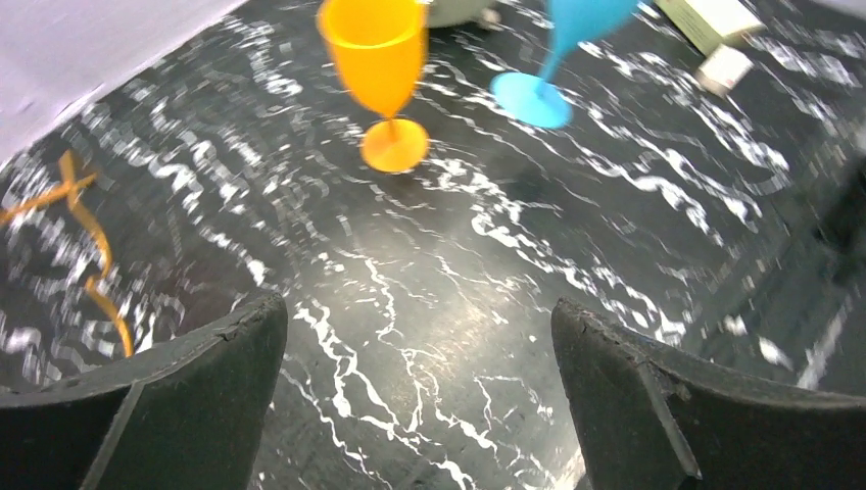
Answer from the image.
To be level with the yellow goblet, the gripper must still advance 0.33 meters.
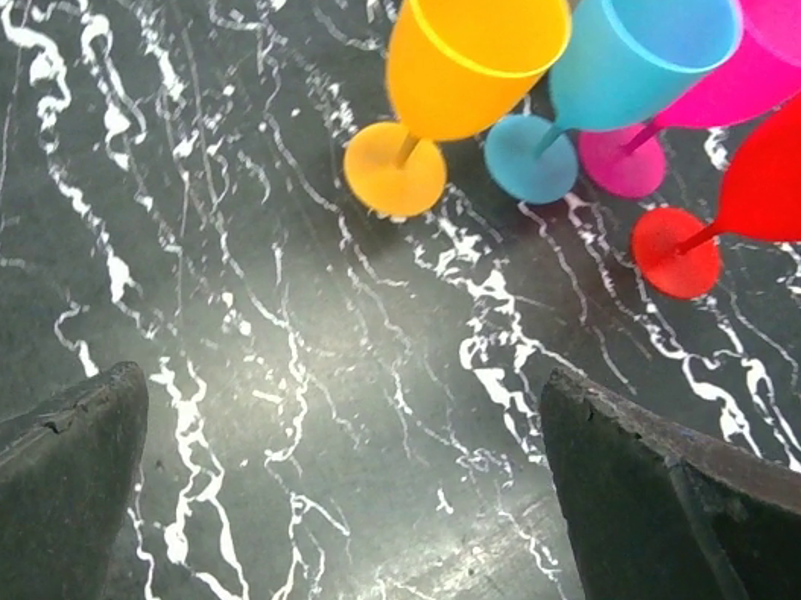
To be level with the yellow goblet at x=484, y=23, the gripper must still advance 0.27 meters.
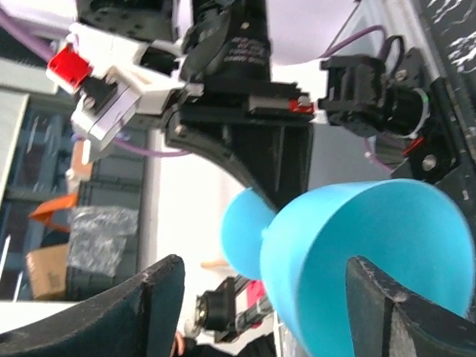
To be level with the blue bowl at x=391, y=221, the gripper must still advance 0.04 meters.
